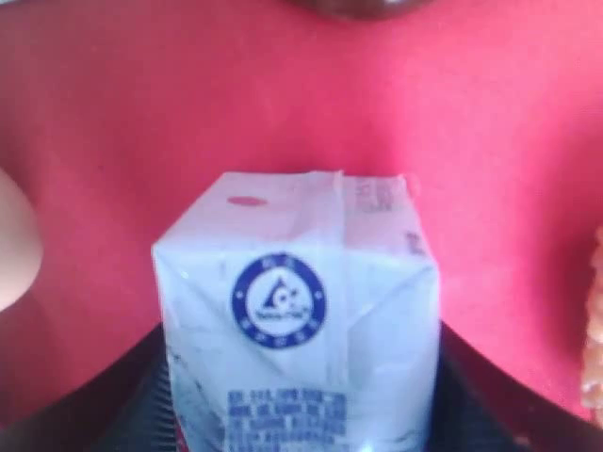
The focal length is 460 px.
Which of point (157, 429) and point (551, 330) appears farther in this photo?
point (551, 330)

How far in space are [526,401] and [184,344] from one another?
0.053 m

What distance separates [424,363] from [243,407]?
3.0cm

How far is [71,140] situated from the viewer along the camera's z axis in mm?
111

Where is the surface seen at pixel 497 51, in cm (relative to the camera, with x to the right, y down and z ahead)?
(4.1, -3.2, 9.7)

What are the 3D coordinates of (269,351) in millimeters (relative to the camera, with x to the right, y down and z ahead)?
(-5, 23, 73)

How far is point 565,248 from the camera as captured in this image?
0.356ft

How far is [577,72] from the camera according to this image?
0.096 meters

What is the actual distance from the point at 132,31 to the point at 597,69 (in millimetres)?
98

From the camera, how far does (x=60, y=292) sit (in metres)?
0.124

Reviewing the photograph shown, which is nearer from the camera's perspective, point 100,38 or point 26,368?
point 100,38

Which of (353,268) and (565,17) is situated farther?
(565,17)

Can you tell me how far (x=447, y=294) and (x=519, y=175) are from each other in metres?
0.033

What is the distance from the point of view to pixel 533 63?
97 millimetres

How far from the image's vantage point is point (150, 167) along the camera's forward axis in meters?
0.111

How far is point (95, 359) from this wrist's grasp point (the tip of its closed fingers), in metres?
0.060

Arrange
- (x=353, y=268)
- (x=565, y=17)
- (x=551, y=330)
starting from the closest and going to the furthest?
(x=353, y=268) < (x=565, y=17) < (x=551, y=330)

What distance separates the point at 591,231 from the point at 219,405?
0.293ft

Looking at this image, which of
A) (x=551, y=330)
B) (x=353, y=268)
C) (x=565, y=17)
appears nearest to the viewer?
(x=353, y=268)

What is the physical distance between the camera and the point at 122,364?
82mm

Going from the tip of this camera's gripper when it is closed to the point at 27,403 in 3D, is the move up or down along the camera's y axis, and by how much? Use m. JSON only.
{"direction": "down", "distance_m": 0.024}

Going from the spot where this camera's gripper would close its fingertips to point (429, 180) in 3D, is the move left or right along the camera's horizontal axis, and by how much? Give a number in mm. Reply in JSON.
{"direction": "right", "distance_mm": 28}

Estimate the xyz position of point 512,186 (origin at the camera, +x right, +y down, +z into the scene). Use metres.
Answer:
(0.048, -0.005, 0.105)

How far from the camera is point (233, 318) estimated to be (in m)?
0.073

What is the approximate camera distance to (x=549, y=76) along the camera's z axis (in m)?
0.097

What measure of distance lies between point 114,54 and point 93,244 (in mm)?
47

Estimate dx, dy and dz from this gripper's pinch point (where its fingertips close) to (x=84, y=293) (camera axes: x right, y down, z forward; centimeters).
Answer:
(-5.9, -1.1, 0.4)
